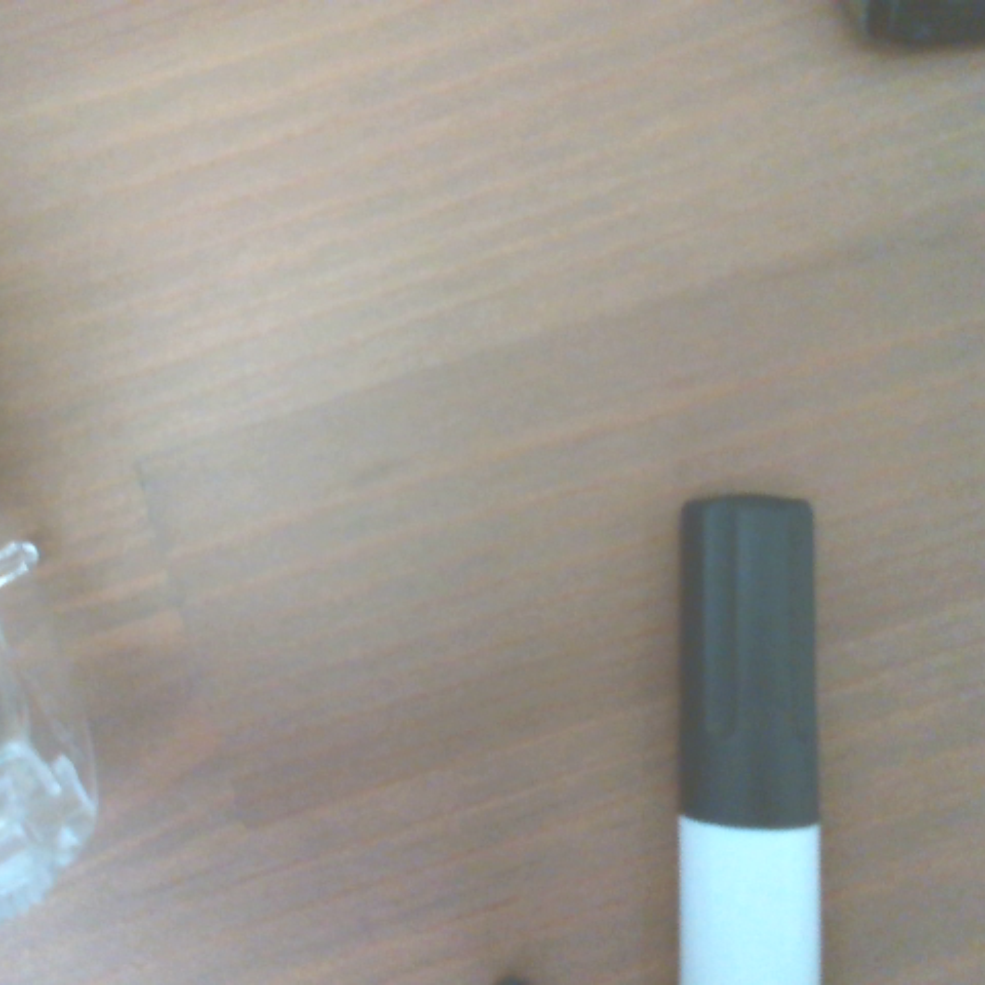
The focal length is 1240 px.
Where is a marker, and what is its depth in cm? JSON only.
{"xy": [752, 932], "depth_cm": 13.2}
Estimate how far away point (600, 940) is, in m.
0.146
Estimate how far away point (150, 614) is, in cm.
14.6
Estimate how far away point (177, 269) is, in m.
0.147
